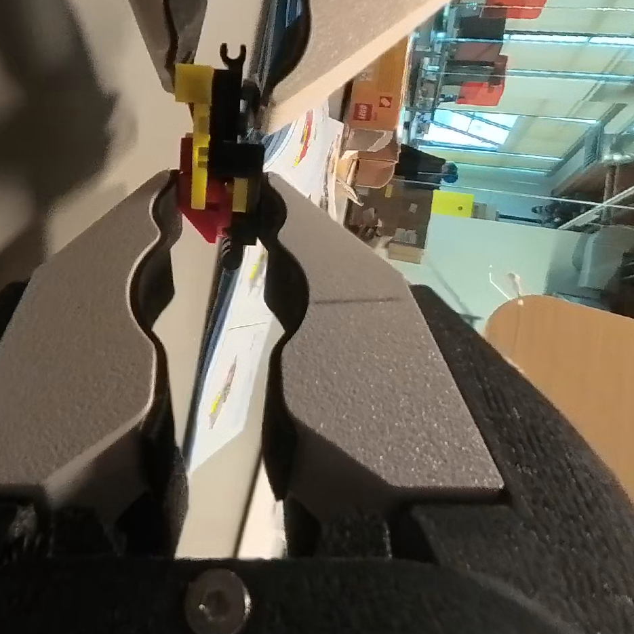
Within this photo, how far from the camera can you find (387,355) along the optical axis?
0.086m

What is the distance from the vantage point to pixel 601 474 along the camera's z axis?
7.6 cm

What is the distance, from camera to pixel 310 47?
9.2 cm

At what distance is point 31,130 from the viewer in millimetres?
98

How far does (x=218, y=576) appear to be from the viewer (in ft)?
0.186

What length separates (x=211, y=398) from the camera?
25.2 centimetres

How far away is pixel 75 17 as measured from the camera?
102 millimetres

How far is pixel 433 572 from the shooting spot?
0.060 metres

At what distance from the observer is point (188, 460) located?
9.52 inches
